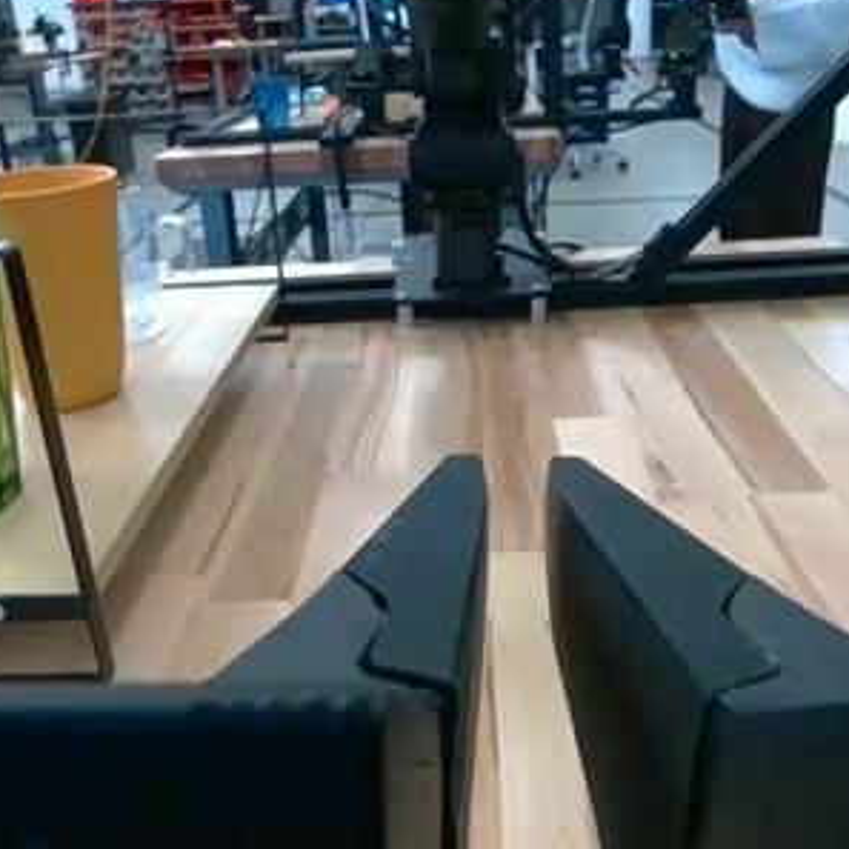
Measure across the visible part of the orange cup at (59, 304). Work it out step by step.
Physical span ≈ 13.6 cm
Edges: (51, 166), (66, 408)
Span in the image = √((66 − 51)² + (408 − 166)²) = 242 px
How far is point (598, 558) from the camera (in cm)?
7.9
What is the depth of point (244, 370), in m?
0.68
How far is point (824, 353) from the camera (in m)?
0.65
